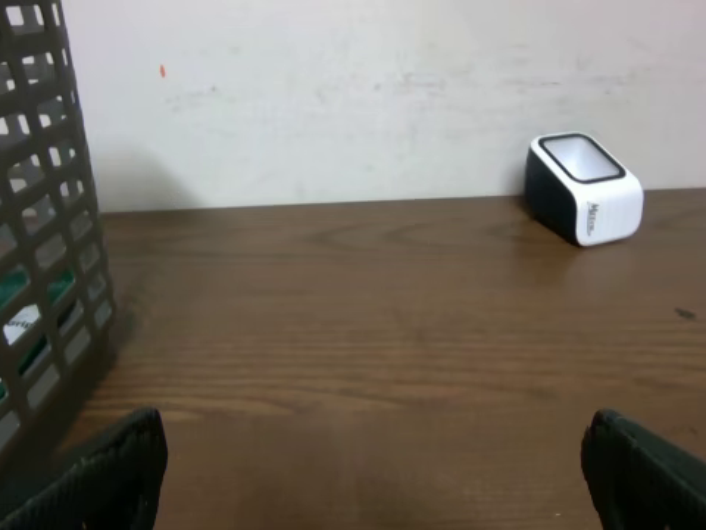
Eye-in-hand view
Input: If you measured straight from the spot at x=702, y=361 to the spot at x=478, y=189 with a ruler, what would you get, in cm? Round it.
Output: About 33 centimetres.
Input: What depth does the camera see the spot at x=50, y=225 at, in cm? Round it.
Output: About 27 centimetres.
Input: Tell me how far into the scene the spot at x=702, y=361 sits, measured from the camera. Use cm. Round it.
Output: About 34 centimetres.
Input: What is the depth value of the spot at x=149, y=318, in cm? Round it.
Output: About 41 centimetres.
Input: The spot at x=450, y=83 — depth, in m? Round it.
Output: About 0.54 metres.
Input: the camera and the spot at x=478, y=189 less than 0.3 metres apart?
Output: No.
